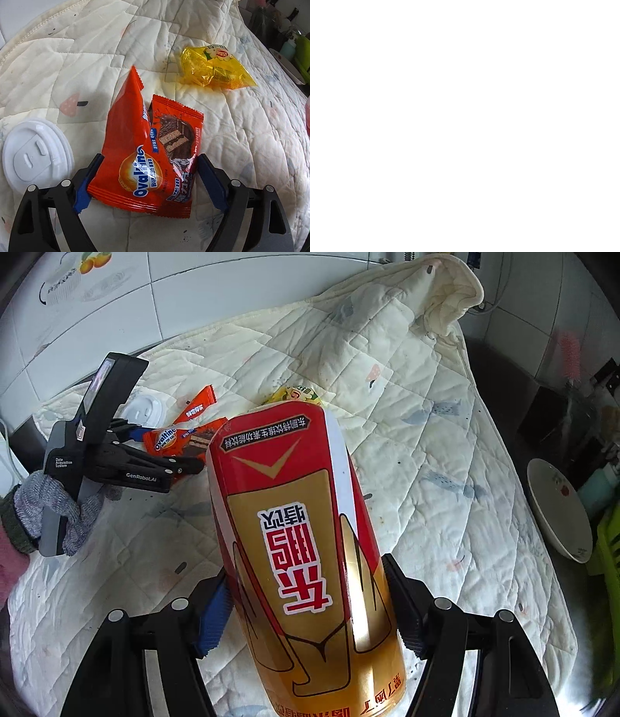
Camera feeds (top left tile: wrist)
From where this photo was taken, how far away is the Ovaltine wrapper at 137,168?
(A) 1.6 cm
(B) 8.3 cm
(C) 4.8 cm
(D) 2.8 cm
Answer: B
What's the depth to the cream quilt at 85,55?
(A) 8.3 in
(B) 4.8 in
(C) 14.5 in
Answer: B
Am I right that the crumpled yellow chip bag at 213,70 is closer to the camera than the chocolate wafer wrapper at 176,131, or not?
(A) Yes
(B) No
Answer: B
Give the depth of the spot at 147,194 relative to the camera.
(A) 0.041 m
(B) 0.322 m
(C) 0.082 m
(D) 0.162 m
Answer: C
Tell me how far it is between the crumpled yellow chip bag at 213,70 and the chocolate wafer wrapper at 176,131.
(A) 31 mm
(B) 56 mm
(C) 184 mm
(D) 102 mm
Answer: D
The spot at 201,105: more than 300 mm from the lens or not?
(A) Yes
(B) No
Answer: B
